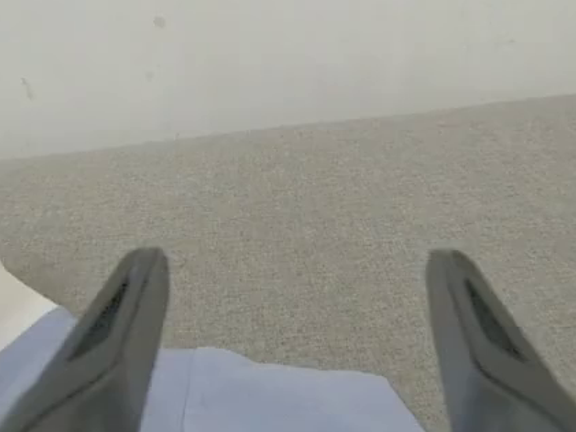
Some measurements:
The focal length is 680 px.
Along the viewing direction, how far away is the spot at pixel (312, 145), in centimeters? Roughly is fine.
Approx. 45 centimeters.
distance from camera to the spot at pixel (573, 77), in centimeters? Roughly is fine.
Approx. 64 centimeters.
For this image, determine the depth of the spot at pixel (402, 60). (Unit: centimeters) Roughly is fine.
Approx. 62 centimeters.
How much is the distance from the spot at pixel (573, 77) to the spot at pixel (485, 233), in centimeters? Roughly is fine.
Approx. 37 centimeters.
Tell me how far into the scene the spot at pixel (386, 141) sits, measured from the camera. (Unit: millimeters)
Approx. 449 millimeters.
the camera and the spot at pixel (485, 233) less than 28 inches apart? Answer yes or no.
Yes.
